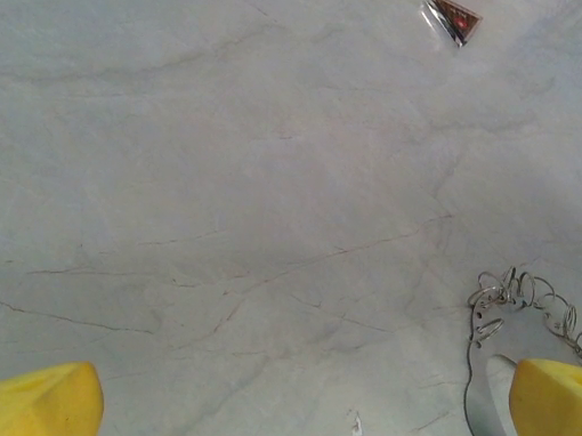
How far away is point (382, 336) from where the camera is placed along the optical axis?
24.0 cm

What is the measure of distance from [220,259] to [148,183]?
5.3 cm

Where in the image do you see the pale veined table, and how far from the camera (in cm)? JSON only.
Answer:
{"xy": [228, 169], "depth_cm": 25.1}

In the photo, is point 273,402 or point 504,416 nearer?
point 273,402

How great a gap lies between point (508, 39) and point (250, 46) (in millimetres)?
330

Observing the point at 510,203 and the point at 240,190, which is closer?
the point at 240,190

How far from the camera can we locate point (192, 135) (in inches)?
9.93

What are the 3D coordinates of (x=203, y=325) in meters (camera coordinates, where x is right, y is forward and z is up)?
(-0.040, 0.205, -0.049)

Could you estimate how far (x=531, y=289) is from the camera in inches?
12.07

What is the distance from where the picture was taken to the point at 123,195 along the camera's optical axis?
219 millimetres

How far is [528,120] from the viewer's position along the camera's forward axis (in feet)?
1.367

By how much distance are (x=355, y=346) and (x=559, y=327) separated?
0.166 metres

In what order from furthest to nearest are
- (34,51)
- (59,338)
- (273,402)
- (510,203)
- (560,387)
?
(510,203), (34,51), (273,402), (59,338), (560,387)

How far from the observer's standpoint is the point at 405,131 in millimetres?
331

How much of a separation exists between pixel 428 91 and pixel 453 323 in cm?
19.9

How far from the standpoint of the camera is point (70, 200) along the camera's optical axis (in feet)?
0.680

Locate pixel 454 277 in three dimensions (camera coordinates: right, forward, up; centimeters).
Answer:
(10.4, 28.2, -3.8)

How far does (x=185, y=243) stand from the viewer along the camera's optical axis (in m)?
0.220
